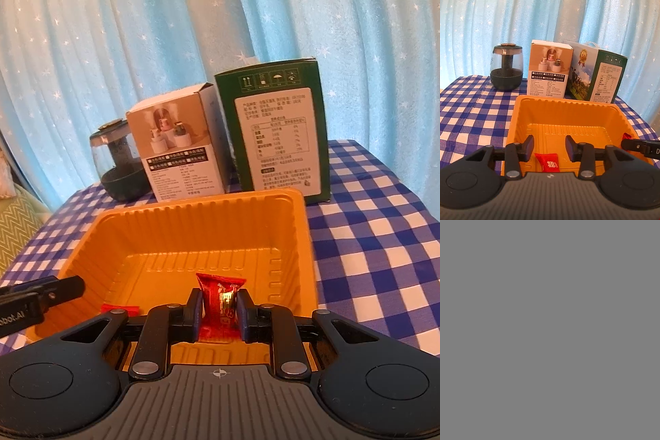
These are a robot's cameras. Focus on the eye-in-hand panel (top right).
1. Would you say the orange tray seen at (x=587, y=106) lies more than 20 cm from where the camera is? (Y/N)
Y
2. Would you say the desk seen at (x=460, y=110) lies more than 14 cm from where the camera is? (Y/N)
Y
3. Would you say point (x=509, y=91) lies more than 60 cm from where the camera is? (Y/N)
N
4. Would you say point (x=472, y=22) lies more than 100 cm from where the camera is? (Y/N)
N
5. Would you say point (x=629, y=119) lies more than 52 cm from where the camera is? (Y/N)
N
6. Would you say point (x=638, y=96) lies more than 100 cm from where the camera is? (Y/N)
N
